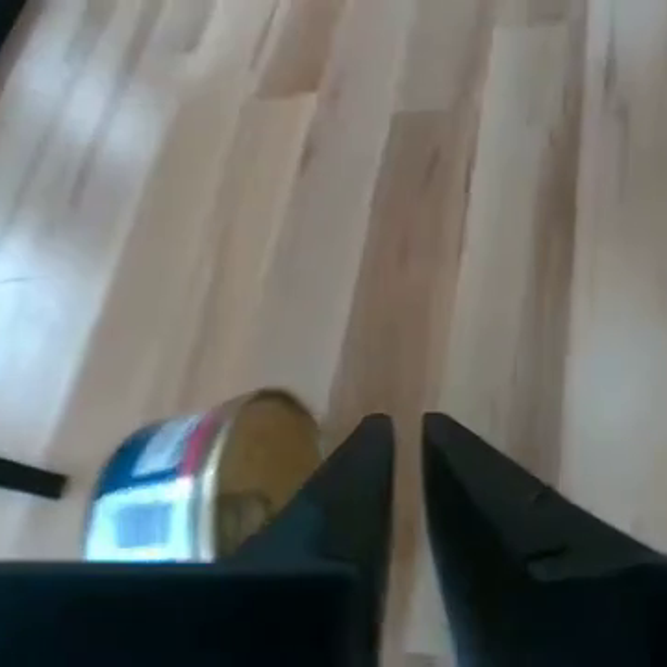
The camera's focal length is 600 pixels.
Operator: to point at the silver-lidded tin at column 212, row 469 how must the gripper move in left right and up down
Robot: You'd go 4.9 centimetres left and 3.1 centimetres down.
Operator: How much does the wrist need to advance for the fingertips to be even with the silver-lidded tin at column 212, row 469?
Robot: Estimated 4.0 centimetres.
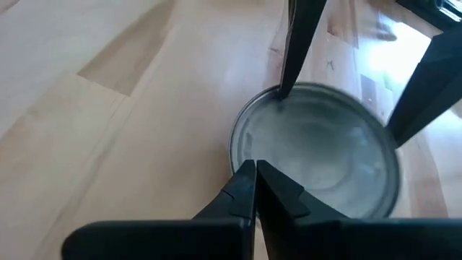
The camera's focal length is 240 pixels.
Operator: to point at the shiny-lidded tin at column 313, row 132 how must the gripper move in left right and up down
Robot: You'd go 3.5 centimetres right and 0.7 centimetres up.
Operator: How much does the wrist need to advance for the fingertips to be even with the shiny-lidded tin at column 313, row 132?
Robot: Estimated 3.2 centimetres.
